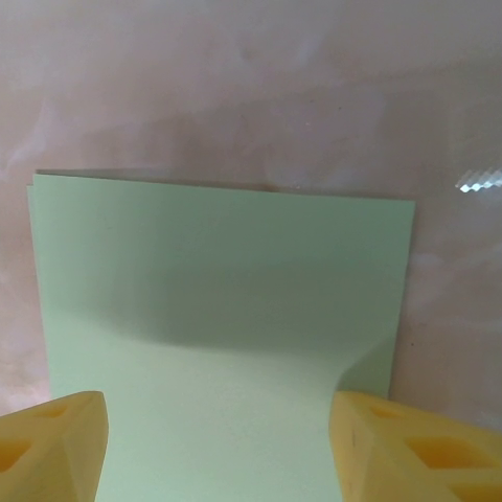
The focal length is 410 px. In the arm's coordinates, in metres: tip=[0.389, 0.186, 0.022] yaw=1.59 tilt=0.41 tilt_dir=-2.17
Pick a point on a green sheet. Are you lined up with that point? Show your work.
Green sheet: at (218, 309)
Where the gripper would land: (235, 385)
Offset right in the picture ≈ -0.005 m
Offset up in the picture ≈ 0.021 m
Picture right, in the arm's axes = (cos(yaw), sin(yaw)) = (cos(1.59), sin(1.59)) = (-0.019, 1.000)
Picture up, in the arm's axes = (-sin(yaw), cos(yaw)) = (-1.000, -0.019)
Move = offset right × picture right + offset up × picture up = -0.005 × (-0.019, 1.000) + 0.021 × (-1.000, -0.019) = (-0.021, -0.005) m
Target = tip + move = (0.389, 0.186) + (-0.021, -0.005) = (0.368, 0.181) m
Length of the move = √((-0.021)² + (-0.005)²) = 0.022 m
Lined up (within 0.02 m)? 0.022 ≥ 0.02, so no
